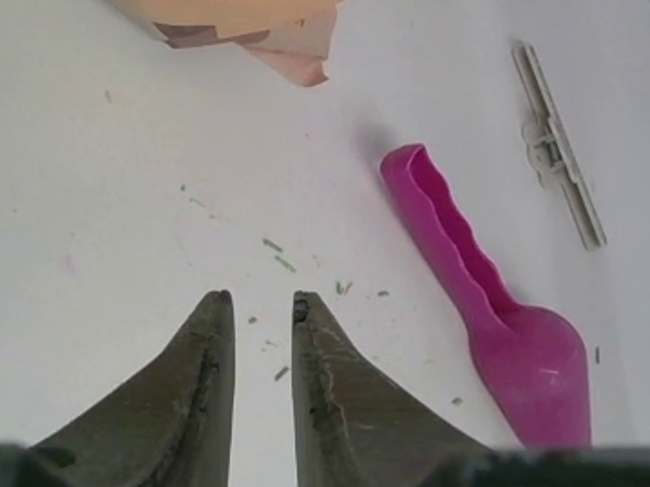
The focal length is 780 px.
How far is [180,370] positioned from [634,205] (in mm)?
568

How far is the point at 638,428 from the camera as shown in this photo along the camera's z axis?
1.768 feet

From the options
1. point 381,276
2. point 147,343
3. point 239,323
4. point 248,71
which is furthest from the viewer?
point 381,276

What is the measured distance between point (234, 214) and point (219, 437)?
25.3 centimetres

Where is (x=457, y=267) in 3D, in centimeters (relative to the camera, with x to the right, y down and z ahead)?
(6.8, 1.2, 41.3)

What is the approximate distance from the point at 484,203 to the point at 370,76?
0.355 ft

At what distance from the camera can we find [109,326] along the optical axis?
29.8 centimetres

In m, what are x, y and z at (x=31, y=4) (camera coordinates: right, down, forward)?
(-0.119, -0.097, 0.303)

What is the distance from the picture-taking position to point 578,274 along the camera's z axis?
53.2cm

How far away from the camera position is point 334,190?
1.298 feet

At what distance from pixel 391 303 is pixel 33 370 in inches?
7.55

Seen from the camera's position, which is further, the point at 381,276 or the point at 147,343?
the point at 381,276

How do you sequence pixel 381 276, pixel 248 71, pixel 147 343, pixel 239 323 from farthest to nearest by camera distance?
pixel 381 276 > pixel 248 71 > pixel 239 323 > pixel 147 343

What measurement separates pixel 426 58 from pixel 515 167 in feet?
0.311

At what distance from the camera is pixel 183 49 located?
349mm

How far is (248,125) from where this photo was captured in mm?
367

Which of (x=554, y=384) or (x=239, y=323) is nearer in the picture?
(x=239, y=323)

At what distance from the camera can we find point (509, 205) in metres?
0.496

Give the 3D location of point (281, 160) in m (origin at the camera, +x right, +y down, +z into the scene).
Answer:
(-0.022, -0.041, 0.376)

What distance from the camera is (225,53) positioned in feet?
1.201

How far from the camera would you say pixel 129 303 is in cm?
30.5

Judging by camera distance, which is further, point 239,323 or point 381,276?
point 381,276

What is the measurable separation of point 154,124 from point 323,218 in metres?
0.099
